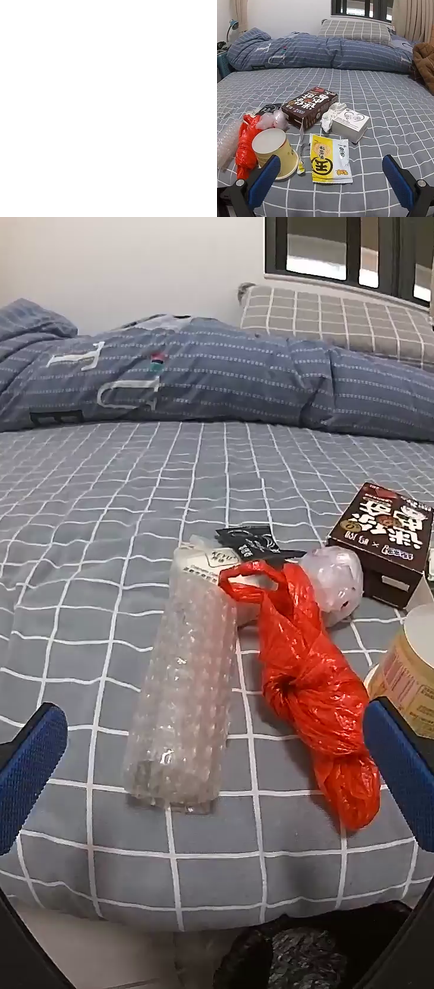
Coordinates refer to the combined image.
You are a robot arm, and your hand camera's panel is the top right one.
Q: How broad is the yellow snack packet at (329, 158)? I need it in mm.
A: 77mm
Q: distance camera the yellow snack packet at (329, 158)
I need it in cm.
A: 24.0cm
